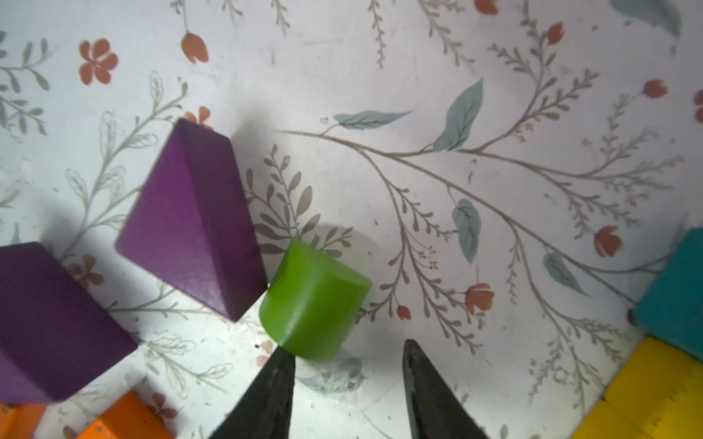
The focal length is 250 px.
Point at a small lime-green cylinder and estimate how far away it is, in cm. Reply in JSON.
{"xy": [313, 299], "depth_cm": 8.2}
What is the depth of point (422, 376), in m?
0.074
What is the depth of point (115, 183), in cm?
10.0
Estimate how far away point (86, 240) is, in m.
0.102
